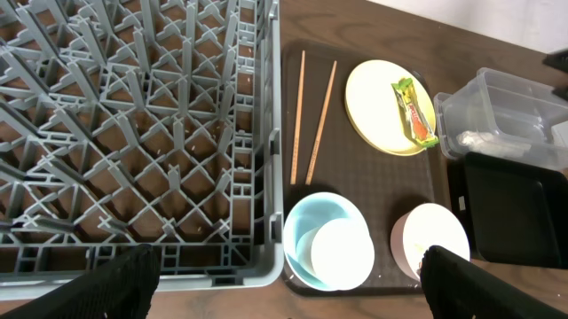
If a left-to-right scan line sweeps across the photo, does it pass the gripper after or before the white cup located at [334, 248]? -> before
If this scene were split into depth-ordered layers for compositing, would the layer for the chopstick located at [330, 84] sit below the layer for the white cup located at [334, 248]? -> yes
Which direction should the chopstick located at [330, 84] be pushed, toward the camera or away from the camera, so it ends up the same distance from the lens as the white cup located at [334, 248]? -> toward the camera
